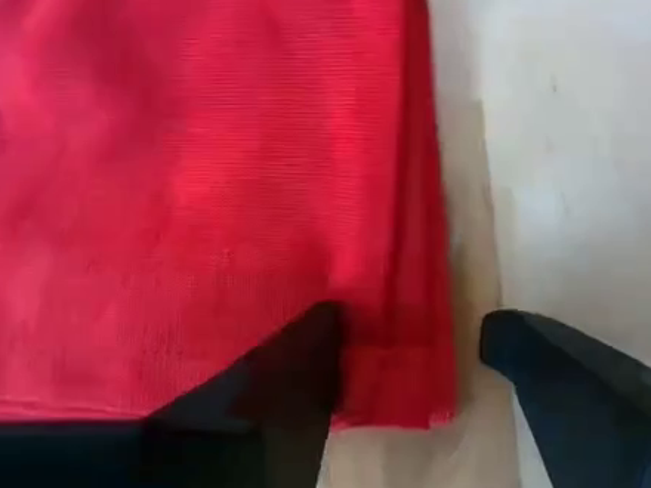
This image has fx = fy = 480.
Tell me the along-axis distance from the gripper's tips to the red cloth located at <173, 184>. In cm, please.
1.2

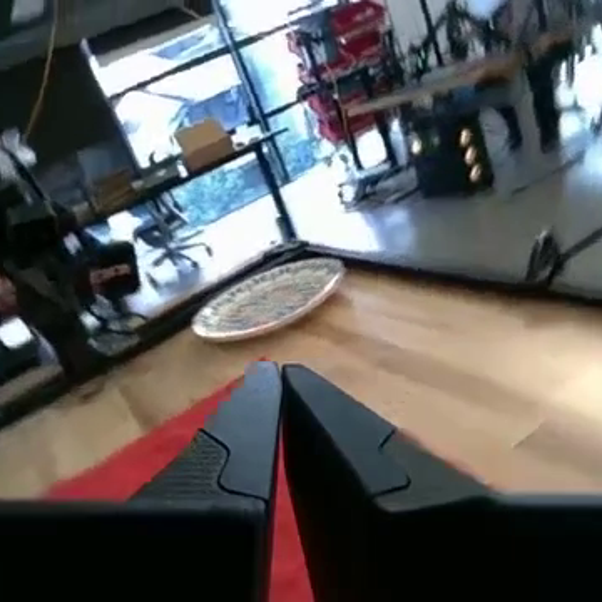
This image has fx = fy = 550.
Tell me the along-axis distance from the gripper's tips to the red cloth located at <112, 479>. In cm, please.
28.8

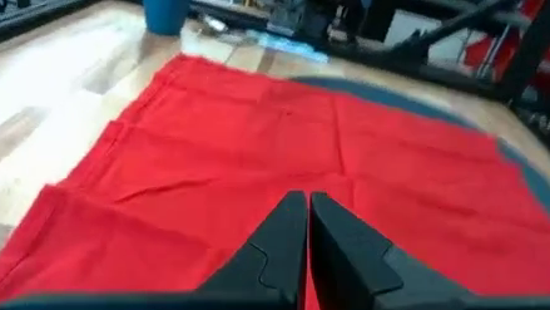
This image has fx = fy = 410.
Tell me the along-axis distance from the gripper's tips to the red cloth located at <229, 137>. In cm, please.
28.8

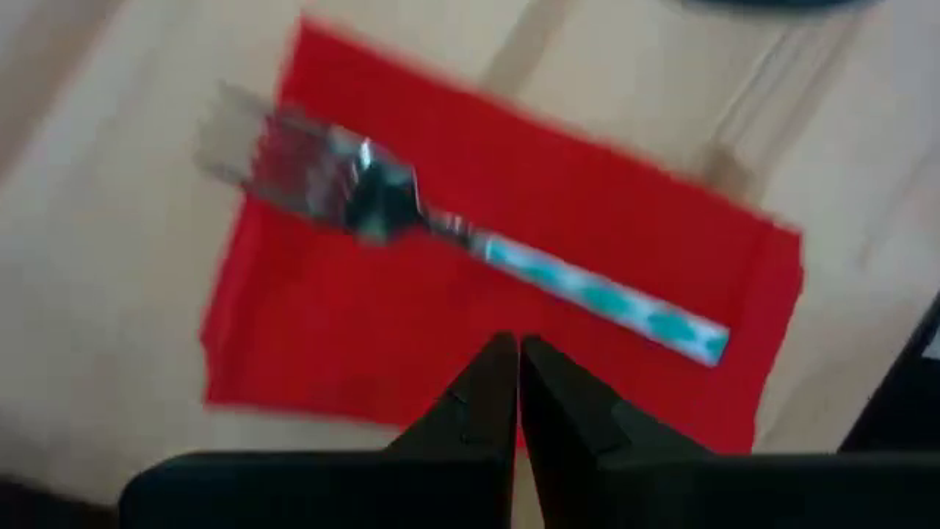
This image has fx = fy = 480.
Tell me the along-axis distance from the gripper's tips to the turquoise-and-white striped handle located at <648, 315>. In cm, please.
9.4

